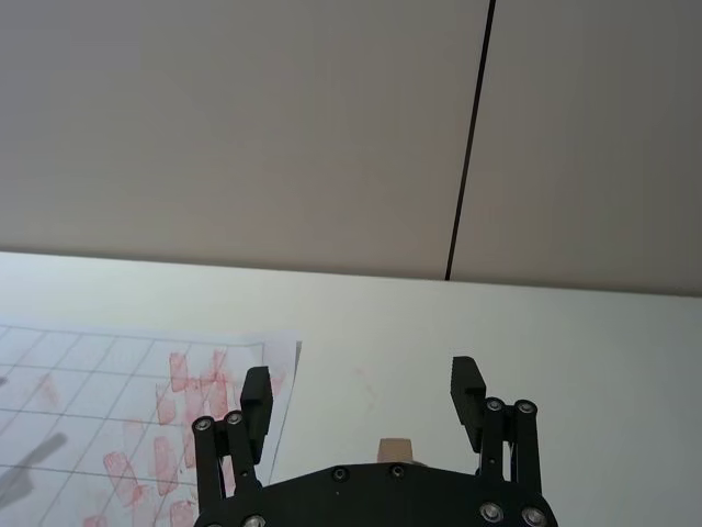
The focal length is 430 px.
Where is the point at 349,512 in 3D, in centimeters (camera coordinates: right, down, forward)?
(0.0, 6.1, 10.5)

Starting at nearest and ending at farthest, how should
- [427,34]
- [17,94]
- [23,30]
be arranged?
[427,34] → [23,30] → [17,94]

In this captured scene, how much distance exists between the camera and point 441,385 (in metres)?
0.331

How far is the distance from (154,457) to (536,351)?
11.75 inches

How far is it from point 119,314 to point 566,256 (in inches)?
16.15

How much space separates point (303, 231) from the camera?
0.415 meters

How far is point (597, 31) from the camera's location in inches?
11.28

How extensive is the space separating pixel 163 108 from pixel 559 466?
401 millimetres

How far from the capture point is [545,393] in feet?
1.067

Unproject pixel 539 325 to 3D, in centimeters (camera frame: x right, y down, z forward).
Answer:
(16.5, 5.4, 37.6)

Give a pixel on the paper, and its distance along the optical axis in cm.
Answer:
[99,368], 34.3 cm

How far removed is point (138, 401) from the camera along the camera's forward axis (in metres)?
0.319

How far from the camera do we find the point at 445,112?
331 mm

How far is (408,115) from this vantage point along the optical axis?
337 millimetres

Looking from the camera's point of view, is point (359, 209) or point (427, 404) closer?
point (427, 404)

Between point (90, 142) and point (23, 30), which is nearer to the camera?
point (23, 30)

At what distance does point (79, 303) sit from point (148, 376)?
0.399ft

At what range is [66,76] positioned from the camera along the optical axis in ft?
1.154
